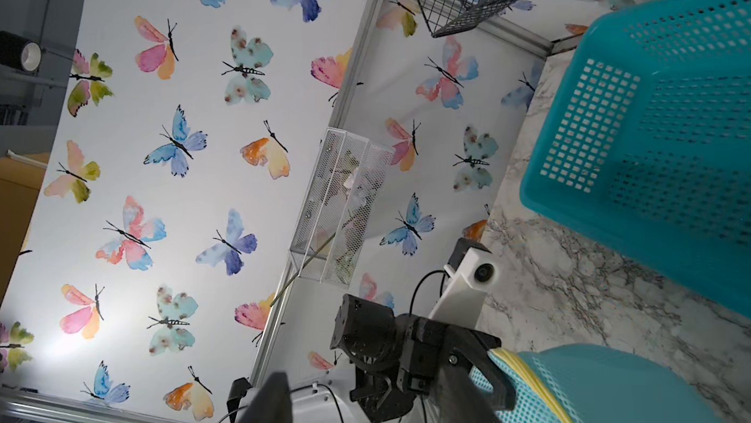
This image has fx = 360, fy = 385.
Is the yellow piping positioned to the left or right of the gripper in this frame? Use a full sentence.

To reach the yellow piping, the hand has to go right.

How much farther forward along the tool axis is the yellow piping than the fingertips? Use a full sentence.

Along the gripper's pointing direction, the yellow piping lies ahead of the fingertips by 13.4 cm.

